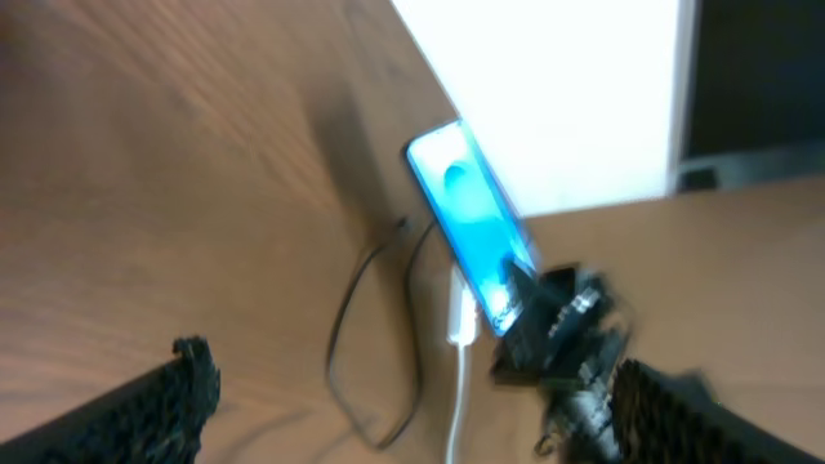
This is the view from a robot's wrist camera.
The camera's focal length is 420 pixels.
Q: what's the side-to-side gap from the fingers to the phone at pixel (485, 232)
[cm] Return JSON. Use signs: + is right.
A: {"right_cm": 5.3}
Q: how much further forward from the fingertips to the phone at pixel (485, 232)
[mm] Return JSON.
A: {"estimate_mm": 215}
